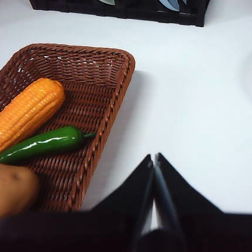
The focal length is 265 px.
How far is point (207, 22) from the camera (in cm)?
55.2
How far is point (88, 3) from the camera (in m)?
0.598
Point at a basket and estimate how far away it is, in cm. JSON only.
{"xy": [99, 63], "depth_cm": 41.5}
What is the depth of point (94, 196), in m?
0.327
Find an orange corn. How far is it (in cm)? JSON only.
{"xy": [22, 117], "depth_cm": 34.5}
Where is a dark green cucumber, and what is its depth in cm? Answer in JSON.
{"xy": [41, 143], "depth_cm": 33.1}
